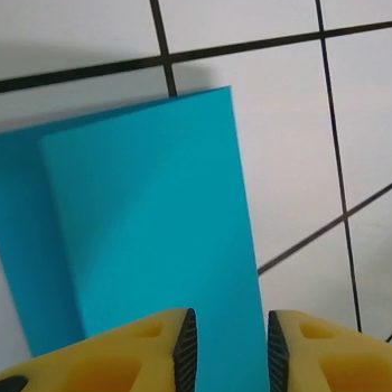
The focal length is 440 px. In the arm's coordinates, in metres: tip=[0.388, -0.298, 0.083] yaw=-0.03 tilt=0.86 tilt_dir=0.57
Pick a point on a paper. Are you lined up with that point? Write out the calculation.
Paper: pixel (150, 211)
Where the gripper would land if it went straight down: (124, 286)
Gap right in the image ≈ 0.009 m
Gap up in the image ≈ 0.020 m
Image right, in the arm's axes = (cos(yaw), sin(yaw)) = (cos(-0.03), sin(-0.03)) = (1.000, -0.030)
Image up, in the arm's axes = (-sin(yaw), cos(yaw)) = (0.030, 1.000)
Move = gap right × image right + gap up × image up = 0.009 × (1.000, -0.030) + 0.020 × (0.030, 1.000) = (0.010, 0.020) m
Target = tip + move = (0.388, -0.298) + (0.010, 0.020) = (0.398, -0.278) m
Distance to move = √(0.010² + 0.020²) = 0.022 m
Lined up (within 0.02 m)? 0.022 ≥ 0.02, so no
